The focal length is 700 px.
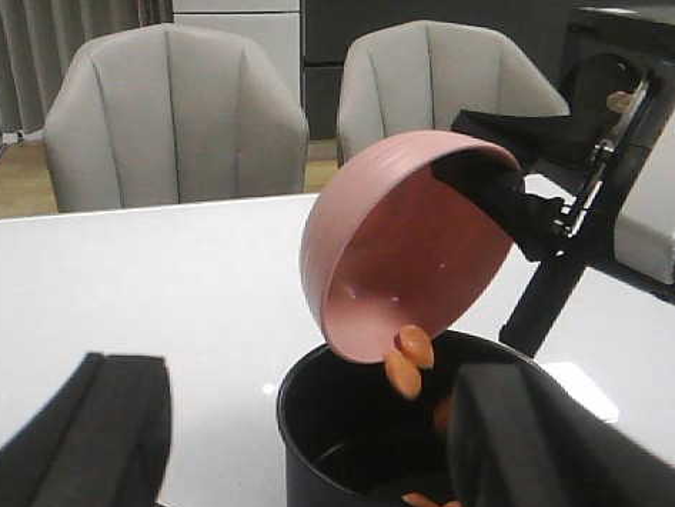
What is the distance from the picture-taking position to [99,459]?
0.083m

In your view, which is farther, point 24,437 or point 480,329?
point 480,329

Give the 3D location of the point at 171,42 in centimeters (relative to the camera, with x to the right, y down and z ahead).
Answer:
(-32.3, -41.2, 135.0)

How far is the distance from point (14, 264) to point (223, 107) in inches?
26.92

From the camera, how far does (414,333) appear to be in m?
0.363

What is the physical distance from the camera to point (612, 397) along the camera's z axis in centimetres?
55.0

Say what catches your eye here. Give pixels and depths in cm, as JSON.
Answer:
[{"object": "bowl", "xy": [388, 243], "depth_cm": 40.4}, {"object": "pot", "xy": [358, 503], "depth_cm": 33.8}]

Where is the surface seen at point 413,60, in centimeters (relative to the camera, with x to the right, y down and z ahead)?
(15.3, -39.2, 142.6)

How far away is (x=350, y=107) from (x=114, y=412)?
1269mm

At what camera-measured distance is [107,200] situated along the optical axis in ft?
4.257

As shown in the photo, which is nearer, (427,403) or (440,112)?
(427,403)

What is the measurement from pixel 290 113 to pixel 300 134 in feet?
0.148

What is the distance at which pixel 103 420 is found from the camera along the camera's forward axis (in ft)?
0.294

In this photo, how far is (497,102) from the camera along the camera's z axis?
4.713ft

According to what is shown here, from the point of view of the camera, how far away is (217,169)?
1377 millimetres

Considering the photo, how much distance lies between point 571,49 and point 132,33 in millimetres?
1608

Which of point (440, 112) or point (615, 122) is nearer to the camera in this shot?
point (615, 122)

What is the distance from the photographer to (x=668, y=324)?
0.655 metres
